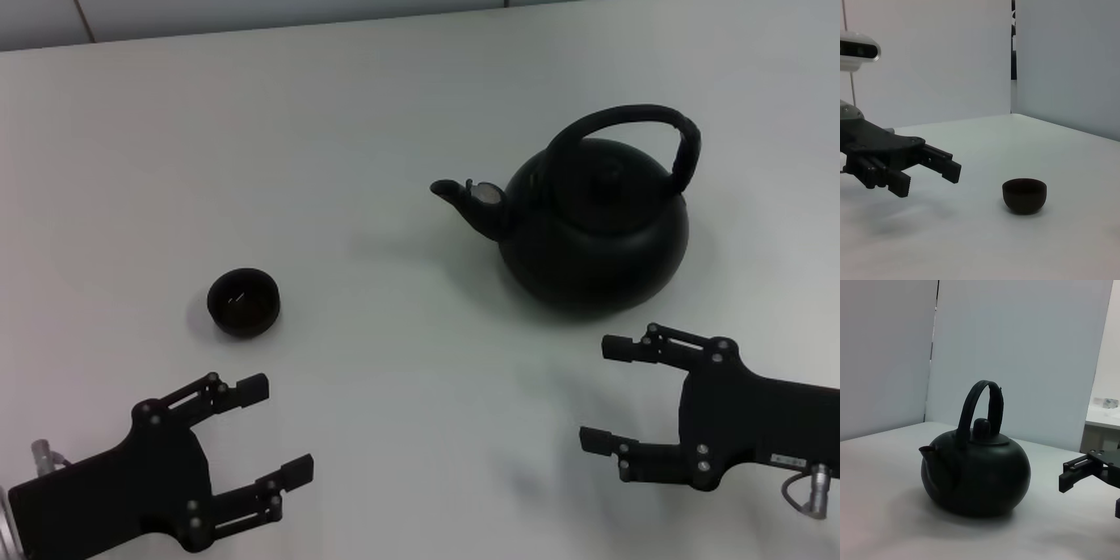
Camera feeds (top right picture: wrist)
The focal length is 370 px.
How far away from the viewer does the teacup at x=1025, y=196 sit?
around 40.8 cm
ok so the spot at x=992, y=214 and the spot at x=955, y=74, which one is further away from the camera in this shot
the spot at x=955, y=74
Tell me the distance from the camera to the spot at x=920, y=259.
around 34.3 cm
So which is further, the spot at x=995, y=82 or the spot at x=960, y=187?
the spot at x=995, y=82
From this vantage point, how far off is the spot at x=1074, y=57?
around 79.4 cm
